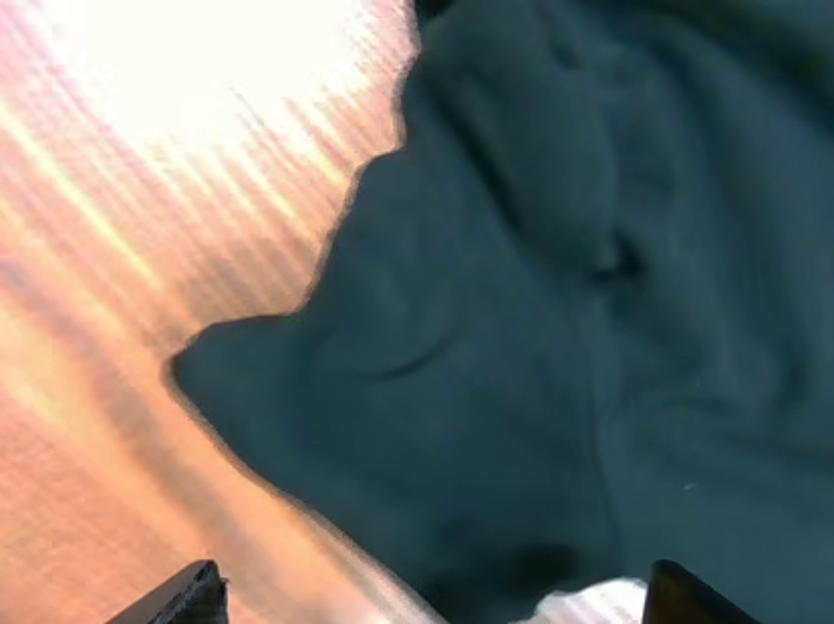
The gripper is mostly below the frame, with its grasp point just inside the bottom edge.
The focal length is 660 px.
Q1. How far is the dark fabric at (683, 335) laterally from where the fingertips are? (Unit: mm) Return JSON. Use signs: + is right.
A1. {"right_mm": 87}

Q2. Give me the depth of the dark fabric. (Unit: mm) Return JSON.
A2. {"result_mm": 232}

